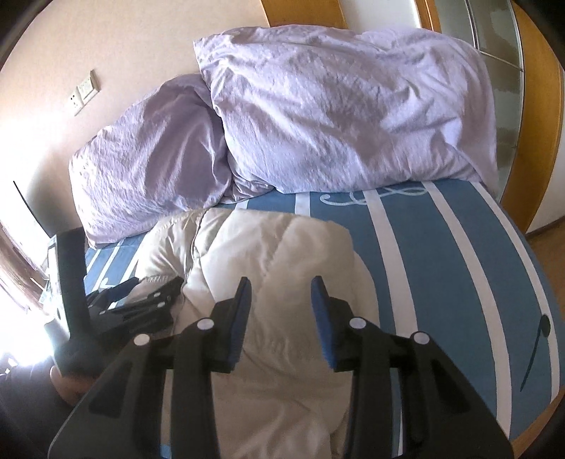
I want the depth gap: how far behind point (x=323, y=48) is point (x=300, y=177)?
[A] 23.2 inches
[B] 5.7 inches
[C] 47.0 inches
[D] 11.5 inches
[B]
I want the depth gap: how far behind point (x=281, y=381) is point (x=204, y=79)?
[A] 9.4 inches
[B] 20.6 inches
[A]
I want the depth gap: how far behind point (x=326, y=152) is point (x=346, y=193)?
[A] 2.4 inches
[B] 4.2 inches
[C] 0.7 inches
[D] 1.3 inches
[A]
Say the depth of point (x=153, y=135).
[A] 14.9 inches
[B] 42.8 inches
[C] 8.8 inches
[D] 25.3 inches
[A]
